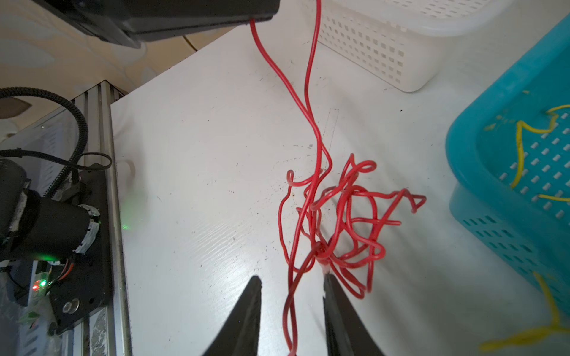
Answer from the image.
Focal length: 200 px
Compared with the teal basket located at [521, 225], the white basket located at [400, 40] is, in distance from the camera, farther.
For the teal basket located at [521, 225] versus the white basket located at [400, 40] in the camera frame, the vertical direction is down.
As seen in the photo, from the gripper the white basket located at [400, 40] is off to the right.
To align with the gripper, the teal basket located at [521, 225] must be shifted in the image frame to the left.
